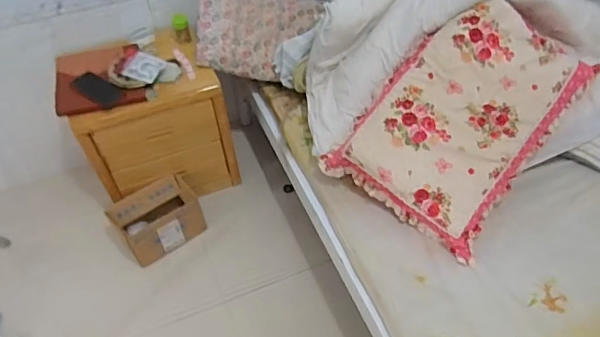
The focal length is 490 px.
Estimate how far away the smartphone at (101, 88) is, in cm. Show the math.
Edges: (75, 77), (117, 103)
Physical span across the view ~ 15.1 cm
Apparent span = sqrt((117 - 75)**2 + (103 - 77)**2) = 49 px
Depth = focal length * physical span / apparent span = 490 * 15.1 / 49 = 151.0 cm
